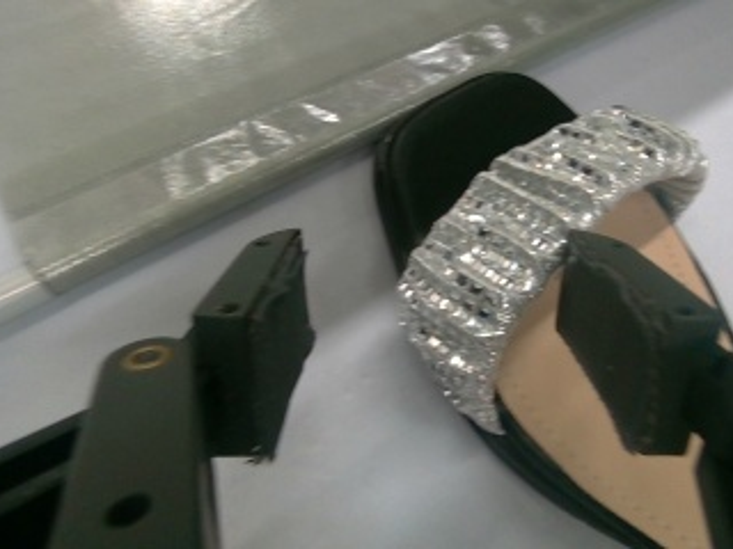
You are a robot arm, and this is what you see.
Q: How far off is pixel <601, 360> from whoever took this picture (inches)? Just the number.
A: 3.4
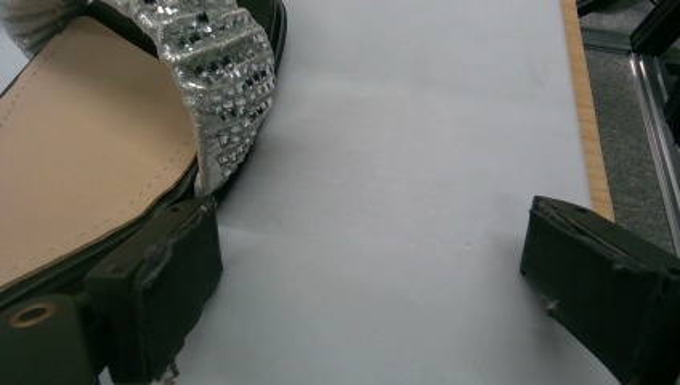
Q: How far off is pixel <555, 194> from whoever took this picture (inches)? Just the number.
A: 4.7
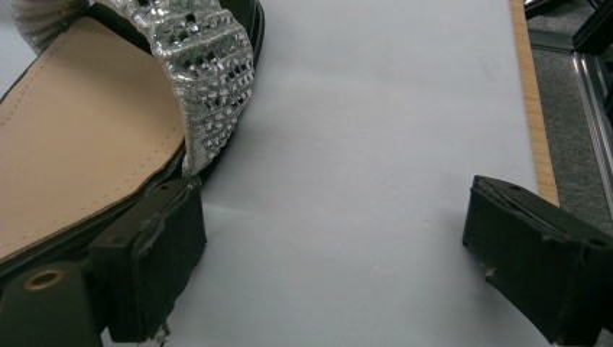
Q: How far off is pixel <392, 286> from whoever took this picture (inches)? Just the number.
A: 4.0
